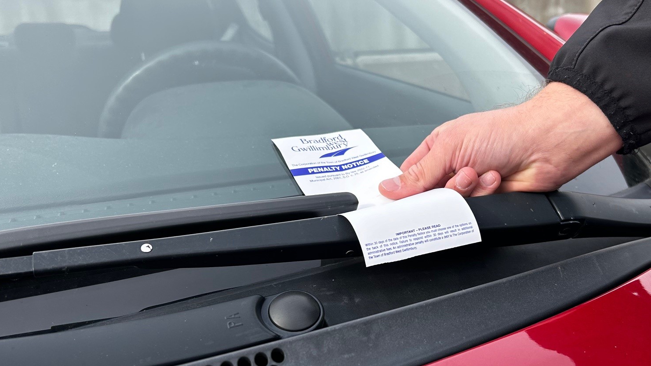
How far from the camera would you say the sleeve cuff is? 84.0 centimeters.
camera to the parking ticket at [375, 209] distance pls 74.0 centimeters.
